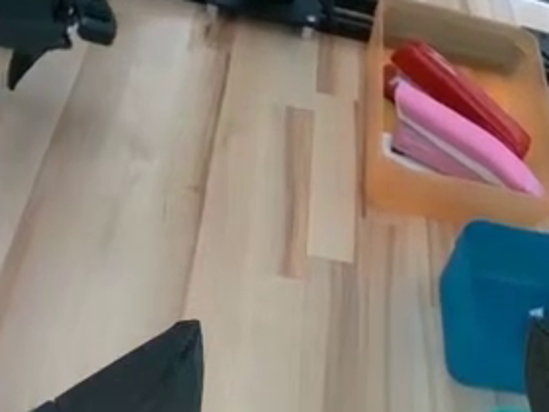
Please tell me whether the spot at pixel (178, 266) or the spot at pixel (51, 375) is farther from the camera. The spot at pixel (178, 266), it's more distant.
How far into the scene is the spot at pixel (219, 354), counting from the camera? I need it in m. The spot at pixel (219, 354) sits about 0.474 m away.
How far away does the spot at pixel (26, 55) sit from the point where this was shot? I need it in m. That's 0.556 m.
